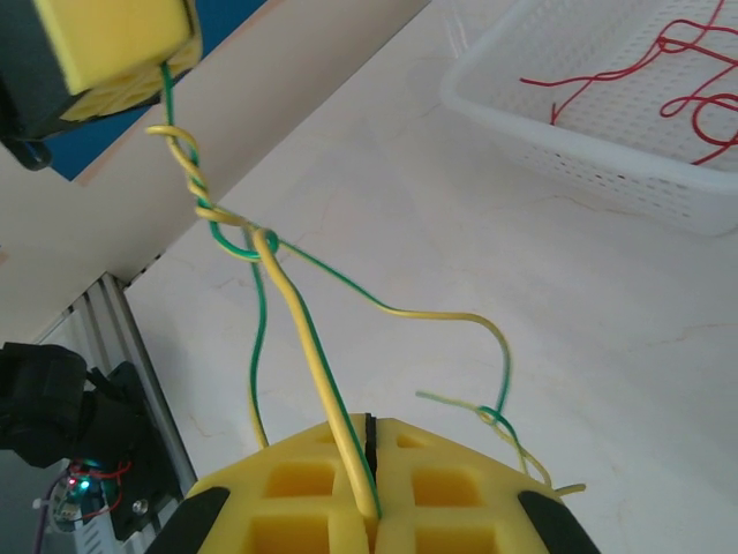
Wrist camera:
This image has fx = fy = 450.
Input: Quick one: the spot at pixel [546, 204] or the spot at pixel [732, 278], which is farther out from the camera?
Output: the spot at pixel [546, 204]
Input: Is the spot at pixel [30, 146] or is the spot at pixel [676, 163] the farther one from the camera?
Output: the spot at pixel [676, 163]
Input: Distance from camera: which is greater, the spot at pixel [172, 435] or the spot at pixel [670, 202]?
Output: the spot at pixel [172, 435]
